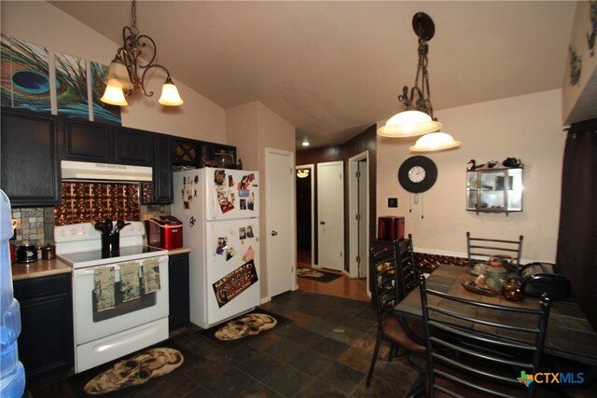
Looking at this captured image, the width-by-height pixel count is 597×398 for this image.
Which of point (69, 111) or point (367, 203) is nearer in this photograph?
point (69, 111)

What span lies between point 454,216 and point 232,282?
2594 mm

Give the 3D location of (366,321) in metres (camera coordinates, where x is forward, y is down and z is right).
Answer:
(3.09, 1.37, 0.76)

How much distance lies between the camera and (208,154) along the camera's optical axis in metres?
3.46

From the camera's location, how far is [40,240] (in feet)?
8.21

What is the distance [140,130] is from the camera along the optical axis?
289 cm

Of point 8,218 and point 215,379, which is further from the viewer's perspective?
point 215,379

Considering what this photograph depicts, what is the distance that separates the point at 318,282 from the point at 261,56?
337cm

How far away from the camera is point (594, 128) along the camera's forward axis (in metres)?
2.19

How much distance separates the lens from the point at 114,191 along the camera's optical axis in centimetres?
291

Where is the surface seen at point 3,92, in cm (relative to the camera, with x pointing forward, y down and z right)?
(231, -89, -248)

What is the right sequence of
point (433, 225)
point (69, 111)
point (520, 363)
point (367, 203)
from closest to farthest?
point (520, 363)
point (69, 111)
point (433, 225)
point (367, 203)

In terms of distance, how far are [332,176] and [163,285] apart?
11.0 feet

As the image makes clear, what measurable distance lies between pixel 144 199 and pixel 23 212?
940 mm

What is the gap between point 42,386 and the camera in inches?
80.7

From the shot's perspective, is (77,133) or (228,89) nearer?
(77,133)

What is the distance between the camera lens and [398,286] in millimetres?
2232

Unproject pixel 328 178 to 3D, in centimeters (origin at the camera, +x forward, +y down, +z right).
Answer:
(516, -38, 57)

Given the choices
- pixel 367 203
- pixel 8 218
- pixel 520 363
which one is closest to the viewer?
pixel 8 218

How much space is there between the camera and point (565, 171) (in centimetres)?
245

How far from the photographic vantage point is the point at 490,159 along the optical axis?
9.39 feet

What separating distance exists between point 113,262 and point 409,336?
2.41 metres

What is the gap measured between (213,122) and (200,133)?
27 cm
